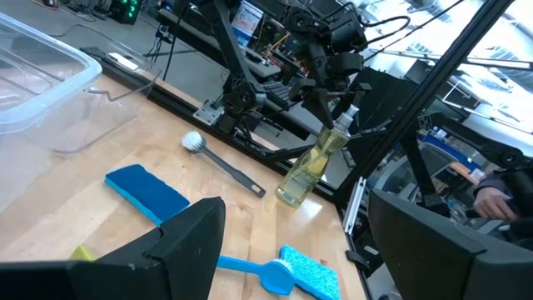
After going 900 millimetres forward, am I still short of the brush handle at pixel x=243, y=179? no
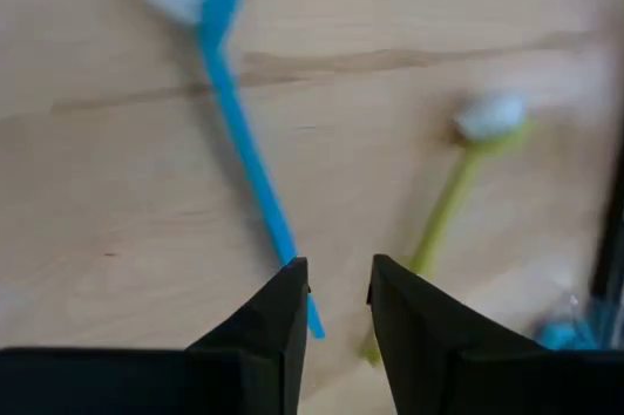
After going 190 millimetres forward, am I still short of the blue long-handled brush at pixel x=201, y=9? no
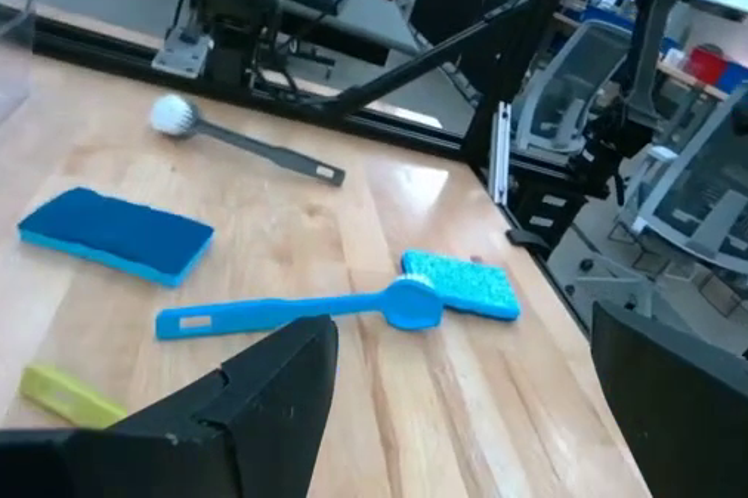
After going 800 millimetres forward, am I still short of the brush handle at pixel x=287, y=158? no
